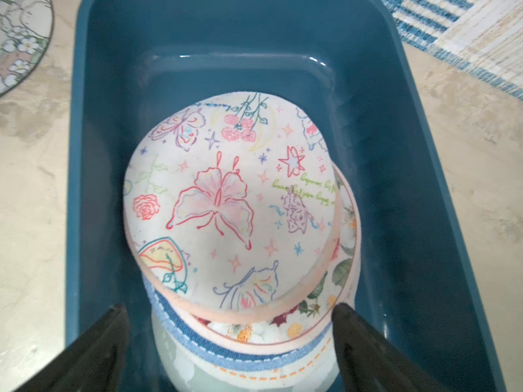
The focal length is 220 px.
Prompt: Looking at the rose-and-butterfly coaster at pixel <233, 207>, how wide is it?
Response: 17.0 centimeters

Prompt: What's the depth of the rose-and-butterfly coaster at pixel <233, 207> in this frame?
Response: 17.1 centimeters

